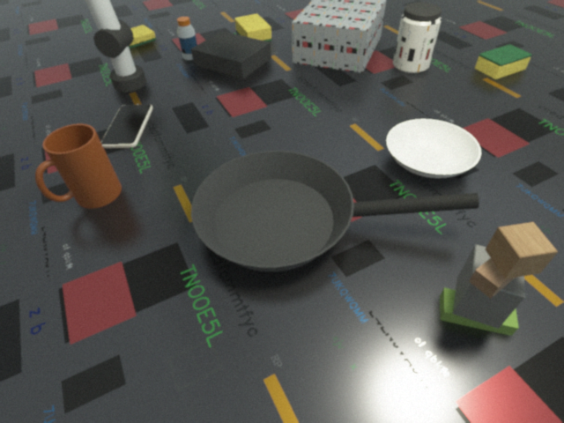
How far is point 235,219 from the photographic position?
1.947 ft

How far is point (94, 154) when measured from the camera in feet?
1.888

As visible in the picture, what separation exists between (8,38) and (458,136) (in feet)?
4.223

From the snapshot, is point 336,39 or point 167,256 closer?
point 167,256

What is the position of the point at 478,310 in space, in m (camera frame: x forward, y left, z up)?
(0.431, -0.225, -0.113)

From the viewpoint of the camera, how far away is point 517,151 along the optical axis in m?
0.690

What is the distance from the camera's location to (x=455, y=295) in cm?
46.8

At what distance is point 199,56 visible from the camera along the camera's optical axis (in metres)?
0.940

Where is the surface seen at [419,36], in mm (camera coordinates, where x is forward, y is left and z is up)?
(833, -304, 386)

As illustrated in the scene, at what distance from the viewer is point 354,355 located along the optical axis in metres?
0.445

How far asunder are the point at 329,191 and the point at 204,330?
28.6 centimetres

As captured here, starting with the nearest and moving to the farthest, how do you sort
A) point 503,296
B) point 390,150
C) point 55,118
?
point 503,296
point 390,150
point 55,118

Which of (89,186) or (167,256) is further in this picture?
(89,186)

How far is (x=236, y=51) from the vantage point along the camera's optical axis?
36.19 inches

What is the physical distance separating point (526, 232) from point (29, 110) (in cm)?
96.9

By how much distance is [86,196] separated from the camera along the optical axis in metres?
0.608

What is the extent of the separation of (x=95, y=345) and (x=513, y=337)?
19.96 inches
